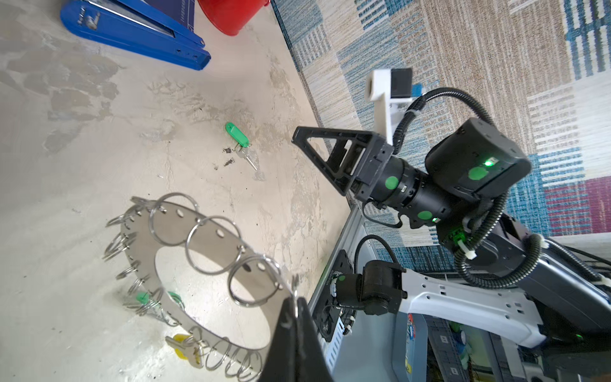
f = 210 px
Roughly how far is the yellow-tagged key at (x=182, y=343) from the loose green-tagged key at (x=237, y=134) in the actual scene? 27.2cm.
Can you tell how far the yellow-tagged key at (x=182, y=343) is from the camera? 21.7cm.
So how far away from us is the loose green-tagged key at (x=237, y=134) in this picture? 36.2cm.
